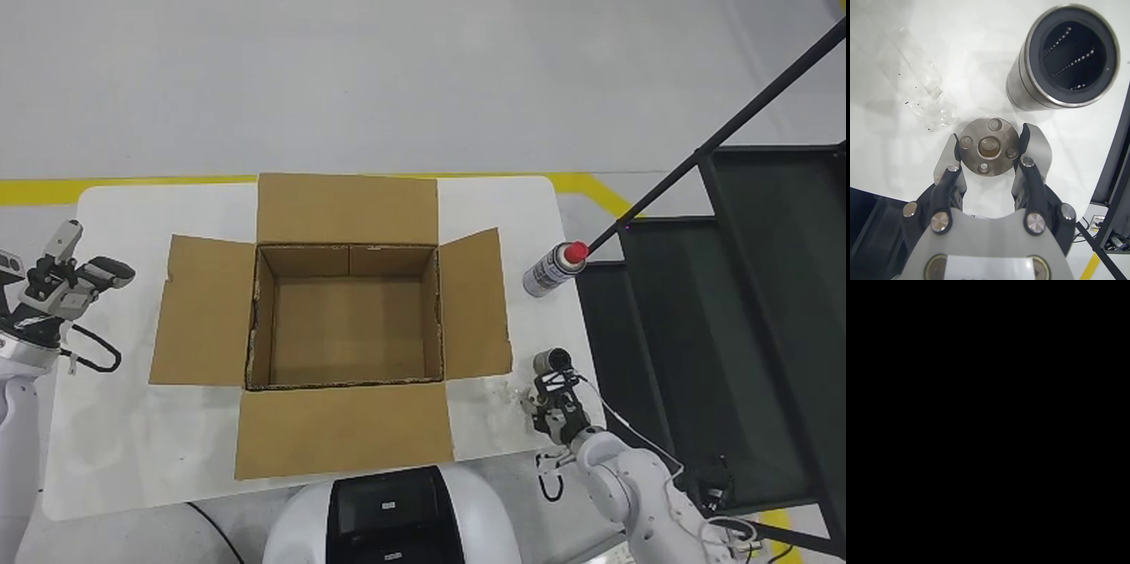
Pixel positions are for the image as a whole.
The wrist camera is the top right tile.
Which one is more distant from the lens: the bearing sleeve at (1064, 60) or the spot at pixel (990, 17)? The more distant is the spot at pixel (990, 17).
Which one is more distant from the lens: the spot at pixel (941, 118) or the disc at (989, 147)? The more distant is the spot at pixel (941, 118).
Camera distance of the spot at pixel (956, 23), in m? 0.114 m, roughly.
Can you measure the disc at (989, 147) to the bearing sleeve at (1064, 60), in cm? Just about 8.8 cm.
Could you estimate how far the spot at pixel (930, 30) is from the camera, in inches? Close to 4.6 in.
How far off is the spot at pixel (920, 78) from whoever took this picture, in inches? Looks like 4.9 in.
